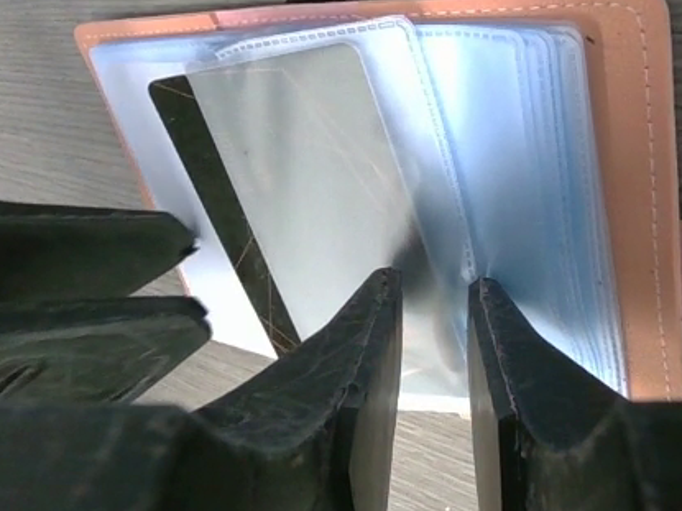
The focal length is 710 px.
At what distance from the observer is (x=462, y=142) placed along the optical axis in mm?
128

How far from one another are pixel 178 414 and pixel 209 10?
0.473 ft

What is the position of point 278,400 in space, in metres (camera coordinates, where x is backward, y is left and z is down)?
(-0.085, 0.007, 0.017)

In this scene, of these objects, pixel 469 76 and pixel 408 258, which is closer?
pixel 469 76

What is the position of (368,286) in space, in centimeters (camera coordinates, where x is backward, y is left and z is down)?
(-13.7, -0.6, 0.6)

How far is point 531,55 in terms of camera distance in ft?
0.36

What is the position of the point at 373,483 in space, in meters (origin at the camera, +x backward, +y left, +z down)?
(-0.109, -0.005, 0.034)

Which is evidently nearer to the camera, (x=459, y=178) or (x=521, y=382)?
(x=521, y=382)

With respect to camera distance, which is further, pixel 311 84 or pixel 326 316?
pixel 326 316

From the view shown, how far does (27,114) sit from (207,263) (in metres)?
0.10

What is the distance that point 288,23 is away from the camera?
0.15 metres

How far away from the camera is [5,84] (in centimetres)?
26.0

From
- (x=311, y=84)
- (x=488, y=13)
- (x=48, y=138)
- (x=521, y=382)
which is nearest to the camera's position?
(x=521, y=382)

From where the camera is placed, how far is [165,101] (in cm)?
18.4

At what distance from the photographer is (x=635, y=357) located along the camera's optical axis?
130 mm

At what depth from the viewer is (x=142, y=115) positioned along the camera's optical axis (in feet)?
0.64

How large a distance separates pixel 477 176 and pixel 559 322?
0.03 meters

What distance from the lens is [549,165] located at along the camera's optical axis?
11.8cm

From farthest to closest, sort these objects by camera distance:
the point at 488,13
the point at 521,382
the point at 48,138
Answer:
the point at 48,138, the point at 488,13, the point at 521,382

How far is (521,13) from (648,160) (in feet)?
0.10

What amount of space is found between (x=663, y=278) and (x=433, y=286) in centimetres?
5.0

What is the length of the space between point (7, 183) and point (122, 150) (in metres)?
0.10

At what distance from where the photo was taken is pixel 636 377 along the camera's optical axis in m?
0.13
